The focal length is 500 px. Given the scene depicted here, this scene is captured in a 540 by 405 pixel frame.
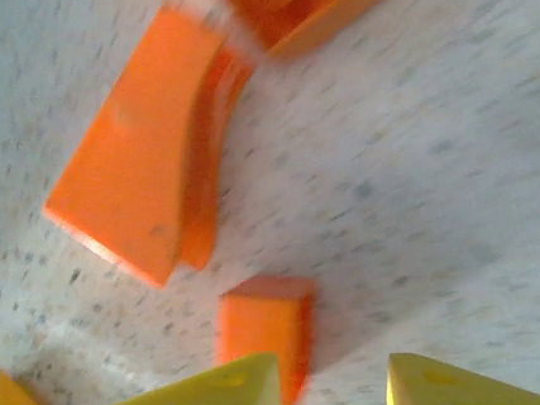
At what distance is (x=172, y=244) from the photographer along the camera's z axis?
5.00 inches

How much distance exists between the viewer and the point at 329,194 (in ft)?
0.492

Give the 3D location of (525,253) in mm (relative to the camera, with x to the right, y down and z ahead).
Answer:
(75, 15, 138)

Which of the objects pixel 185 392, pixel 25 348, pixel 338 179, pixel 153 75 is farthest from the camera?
pixel 25 348

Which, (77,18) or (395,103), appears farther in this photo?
(77,18)

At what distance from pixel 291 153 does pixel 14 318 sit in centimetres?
10.6

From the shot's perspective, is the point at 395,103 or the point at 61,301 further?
the point at 61,301

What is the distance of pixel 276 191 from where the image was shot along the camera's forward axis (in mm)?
153

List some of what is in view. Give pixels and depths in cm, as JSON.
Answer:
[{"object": "orange wedge", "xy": [152, 176], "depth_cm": 12.8}]

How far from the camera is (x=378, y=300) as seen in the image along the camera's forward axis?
147mm

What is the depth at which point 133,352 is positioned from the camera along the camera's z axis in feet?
0.536

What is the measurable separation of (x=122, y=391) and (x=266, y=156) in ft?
0.289

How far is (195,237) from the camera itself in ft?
0.474

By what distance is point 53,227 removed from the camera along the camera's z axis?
16.9 centimetres

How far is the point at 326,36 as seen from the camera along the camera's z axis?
0.143 meters

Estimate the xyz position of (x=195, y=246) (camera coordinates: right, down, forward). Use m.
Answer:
(-0.021, 0.013, 0.147)

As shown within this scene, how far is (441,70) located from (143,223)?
95 mm

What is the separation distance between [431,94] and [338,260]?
0.188 ft
